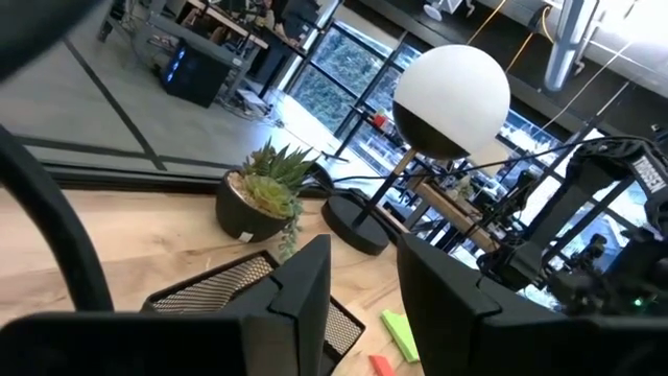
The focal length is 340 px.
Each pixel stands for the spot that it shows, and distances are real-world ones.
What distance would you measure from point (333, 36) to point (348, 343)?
495.5cm

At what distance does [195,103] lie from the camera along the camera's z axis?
340.2cm

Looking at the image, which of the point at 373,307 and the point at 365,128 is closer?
the point at 373,307

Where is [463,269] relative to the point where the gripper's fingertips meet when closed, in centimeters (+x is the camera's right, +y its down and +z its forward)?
(1.9, -0.1, -3.2)

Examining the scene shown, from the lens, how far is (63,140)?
170.9cm

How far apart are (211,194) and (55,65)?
2666 mm

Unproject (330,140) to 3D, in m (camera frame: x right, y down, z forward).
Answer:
(-0.082, -0.709, 4.725)

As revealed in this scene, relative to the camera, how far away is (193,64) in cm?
317.1

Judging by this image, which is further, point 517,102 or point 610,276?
point 517,102

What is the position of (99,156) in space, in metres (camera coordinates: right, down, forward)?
(-1.268, -0.189, 1.795)

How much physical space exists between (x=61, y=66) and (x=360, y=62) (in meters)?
3.305

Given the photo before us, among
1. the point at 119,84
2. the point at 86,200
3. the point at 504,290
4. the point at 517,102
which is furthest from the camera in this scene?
the point at 517,102

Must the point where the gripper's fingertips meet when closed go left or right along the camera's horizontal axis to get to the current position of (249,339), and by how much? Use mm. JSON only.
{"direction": "left", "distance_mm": 19}

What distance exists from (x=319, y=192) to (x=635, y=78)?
411.2 centimetres

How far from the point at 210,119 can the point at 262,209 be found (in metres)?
3.205

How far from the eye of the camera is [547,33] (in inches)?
133.20

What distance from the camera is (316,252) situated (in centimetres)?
8.8

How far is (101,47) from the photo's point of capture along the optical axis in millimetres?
3039

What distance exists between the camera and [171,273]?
0.315 m

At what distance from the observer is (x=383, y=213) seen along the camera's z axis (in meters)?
0.882

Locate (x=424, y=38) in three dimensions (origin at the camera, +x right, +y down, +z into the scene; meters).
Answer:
(1.107, -1.925, 4.227)

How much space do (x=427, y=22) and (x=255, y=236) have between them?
452.0cm

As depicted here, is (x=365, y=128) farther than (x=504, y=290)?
Yes

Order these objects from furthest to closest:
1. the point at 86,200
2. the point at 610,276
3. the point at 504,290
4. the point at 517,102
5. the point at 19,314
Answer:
the point at 517,102, the point at 610,276, the point at 86,200, the point at 19,314, the point at 504,290

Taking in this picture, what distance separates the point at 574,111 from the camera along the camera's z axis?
3566 millimetres

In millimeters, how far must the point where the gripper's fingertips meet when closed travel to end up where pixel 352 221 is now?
552

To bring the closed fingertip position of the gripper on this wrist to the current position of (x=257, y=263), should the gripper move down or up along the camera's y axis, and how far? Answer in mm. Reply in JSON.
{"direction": "down", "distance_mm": 33}
